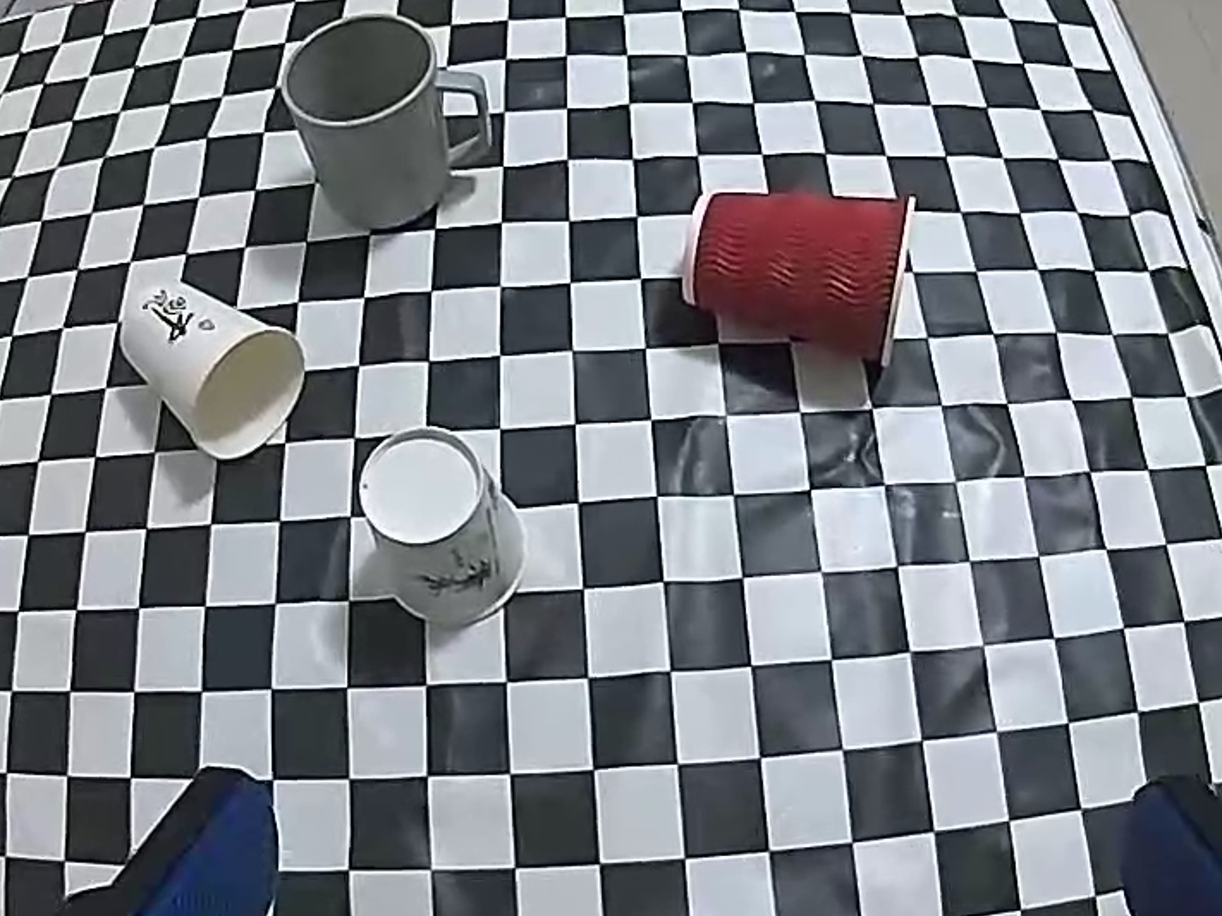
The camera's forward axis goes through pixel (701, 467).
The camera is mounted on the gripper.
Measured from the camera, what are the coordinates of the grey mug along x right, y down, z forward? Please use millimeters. -153, -176, 476
